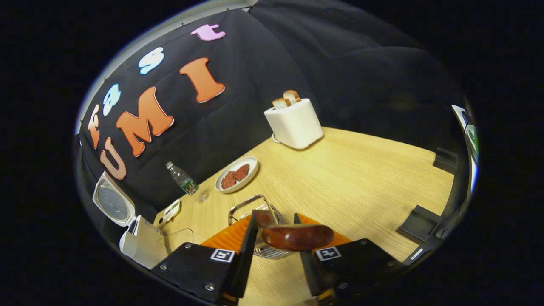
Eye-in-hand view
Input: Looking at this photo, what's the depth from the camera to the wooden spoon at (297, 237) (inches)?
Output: 2.9
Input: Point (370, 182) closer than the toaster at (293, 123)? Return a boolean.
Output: true
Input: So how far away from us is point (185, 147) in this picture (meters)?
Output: 0.601
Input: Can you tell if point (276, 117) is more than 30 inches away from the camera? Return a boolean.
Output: false
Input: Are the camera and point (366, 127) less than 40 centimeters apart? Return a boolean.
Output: false
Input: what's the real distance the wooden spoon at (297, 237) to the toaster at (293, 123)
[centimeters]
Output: 35.7
